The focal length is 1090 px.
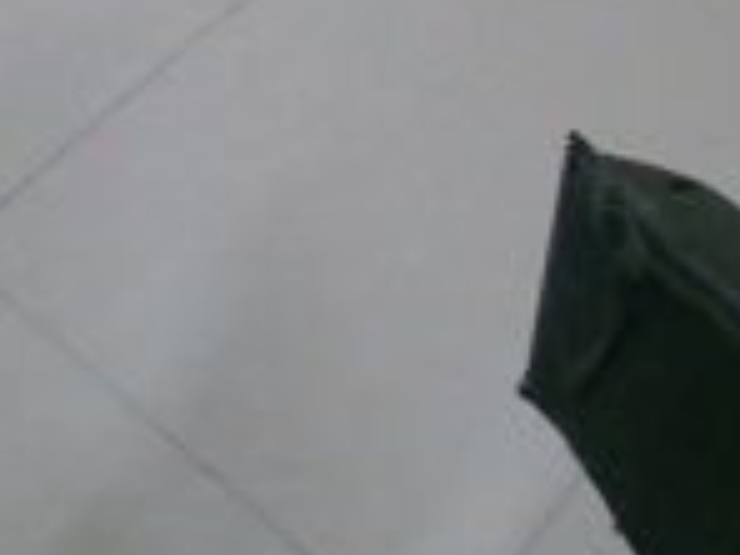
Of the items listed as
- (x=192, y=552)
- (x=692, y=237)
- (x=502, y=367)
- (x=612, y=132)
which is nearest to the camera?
(x=692, y=237)

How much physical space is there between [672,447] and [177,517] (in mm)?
74

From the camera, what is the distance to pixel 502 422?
0.162 meters

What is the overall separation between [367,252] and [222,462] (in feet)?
0.136

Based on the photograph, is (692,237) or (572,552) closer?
(692,237)

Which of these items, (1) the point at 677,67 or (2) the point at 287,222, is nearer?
(2) the point at 287,222

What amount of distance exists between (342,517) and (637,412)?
0.198ft

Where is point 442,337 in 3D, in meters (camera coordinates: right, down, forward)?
(0.010, 0.009, 0.167)

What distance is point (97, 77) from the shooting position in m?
0.180

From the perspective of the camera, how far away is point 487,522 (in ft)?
0.504

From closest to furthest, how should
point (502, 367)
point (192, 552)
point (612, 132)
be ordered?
point (192, 552) → point (502, 367) → point (612, 132)

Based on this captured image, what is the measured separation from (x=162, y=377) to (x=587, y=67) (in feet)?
0.306

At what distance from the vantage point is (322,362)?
0.161 m

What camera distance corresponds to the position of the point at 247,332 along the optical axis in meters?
0.161

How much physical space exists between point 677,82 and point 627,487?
113mm

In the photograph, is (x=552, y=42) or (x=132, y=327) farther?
(x=552, y=42)

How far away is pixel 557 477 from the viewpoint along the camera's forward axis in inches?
6.26

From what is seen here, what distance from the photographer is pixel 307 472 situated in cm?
15.2

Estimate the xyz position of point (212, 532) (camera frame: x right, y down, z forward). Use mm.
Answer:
(-22, 35, 146)

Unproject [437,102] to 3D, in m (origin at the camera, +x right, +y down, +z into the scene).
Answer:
(0.010, -0.029, 0.189)

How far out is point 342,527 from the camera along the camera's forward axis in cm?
14.9

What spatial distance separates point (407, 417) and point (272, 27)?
0.074 metres

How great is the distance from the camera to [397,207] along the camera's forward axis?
0.177 meters
